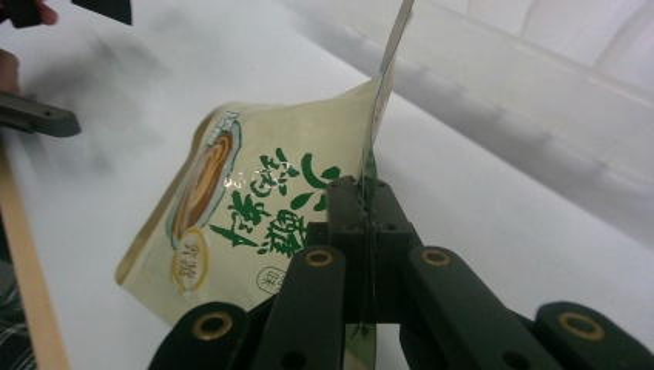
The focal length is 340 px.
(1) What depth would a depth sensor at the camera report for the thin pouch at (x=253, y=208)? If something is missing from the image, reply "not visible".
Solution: roughly 16.3 centimetres
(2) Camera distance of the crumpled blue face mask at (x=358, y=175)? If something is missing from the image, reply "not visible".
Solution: not visible
